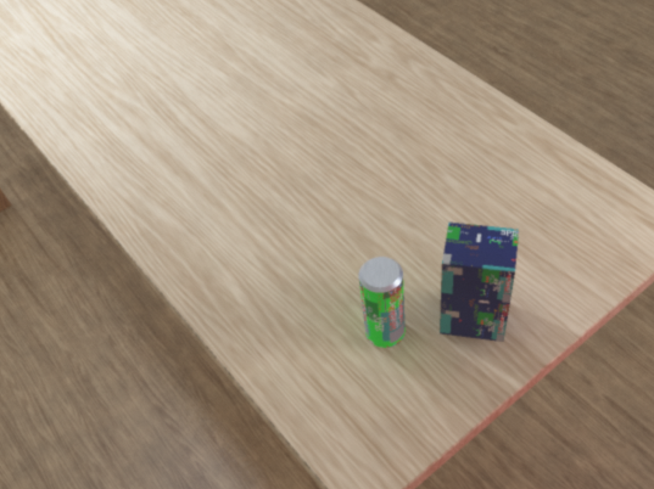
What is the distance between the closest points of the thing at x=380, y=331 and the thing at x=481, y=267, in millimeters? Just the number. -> 45
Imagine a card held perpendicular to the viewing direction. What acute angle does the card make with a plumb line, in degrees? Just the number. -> 50
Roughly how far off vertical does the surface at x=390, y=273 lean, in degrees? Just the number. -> 90
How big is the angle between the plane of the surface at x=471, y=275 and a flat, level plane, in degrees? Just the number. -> 90
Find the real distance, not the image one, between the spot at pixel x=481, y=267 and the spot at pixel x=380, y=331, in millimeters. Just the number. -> 164
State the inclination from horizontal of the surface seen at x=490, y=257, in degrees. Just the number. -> 0
